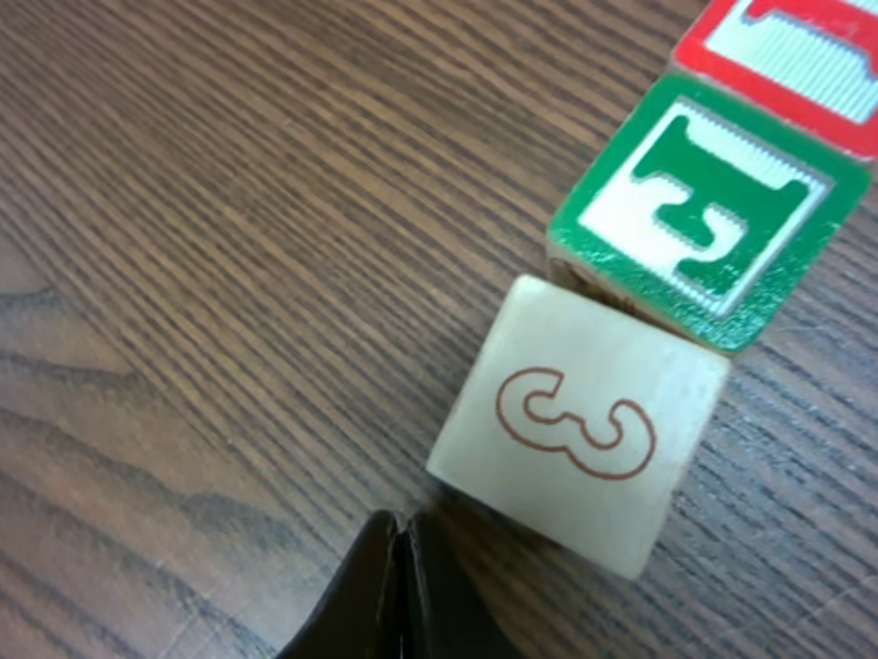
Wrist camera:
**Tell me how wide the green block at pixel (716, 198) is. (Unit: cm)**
3.0cm

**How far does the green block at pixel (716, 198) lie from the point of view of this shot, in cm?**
7.8cm

